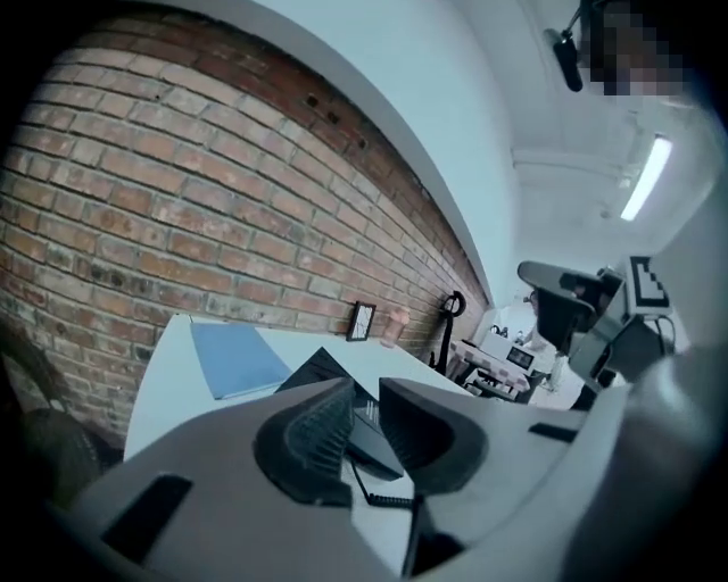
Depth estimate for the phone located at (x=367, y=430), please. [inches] 7.4
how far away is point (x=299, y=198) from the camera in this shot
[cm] 38.8
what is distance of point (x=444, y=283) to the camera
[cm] 105.3
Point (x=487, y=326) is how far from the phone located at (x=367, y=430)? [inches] 112.5
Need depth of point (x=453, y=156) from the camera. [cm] 51.2
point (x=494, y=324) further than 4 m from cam no
